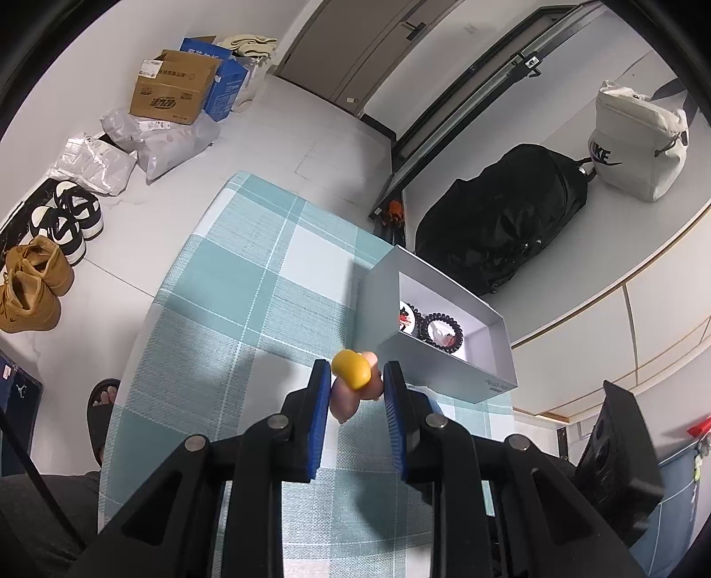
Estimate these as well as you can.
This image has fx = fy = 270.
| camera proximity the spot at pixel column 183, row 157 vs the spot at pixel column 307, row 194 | The spot at pixel column 183, row 157. |
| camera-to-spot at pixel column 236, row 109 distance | 1.071m. |
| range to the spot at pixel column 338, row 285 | 0.271m. |
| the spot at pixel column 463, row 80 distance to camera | 1.383m. |
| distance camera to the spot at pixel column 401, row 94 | 1.807m. |
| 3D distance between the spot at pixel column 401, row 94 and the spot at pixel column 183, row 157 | 1.951m. |
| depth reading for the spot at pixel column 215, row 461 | 0.064m. |
